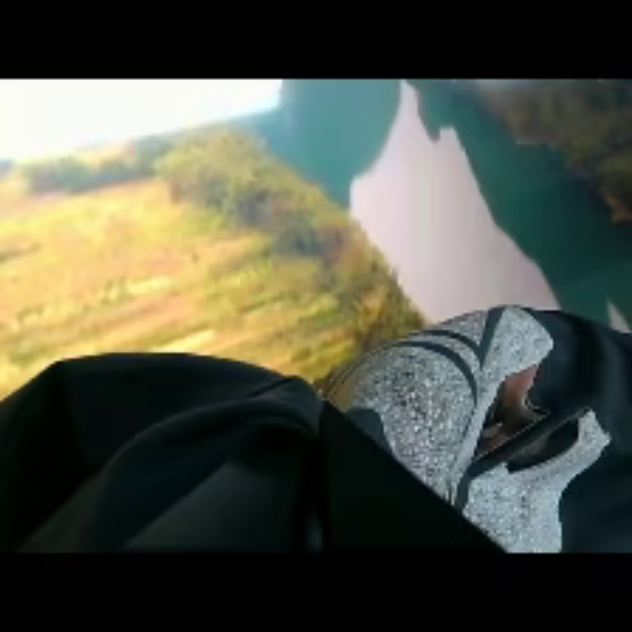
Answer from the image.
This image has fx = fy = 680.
Q: How far does the camera sit from the spot at <139, 102>?
A: 35.7 cm
Q: Estimate the camera's range to the spot at <122, 108>.
A: 35.1 cm
Q: How much is the distance from the spot at <122, 108> to the spot at <139, 102>?
A: 1.1 cm
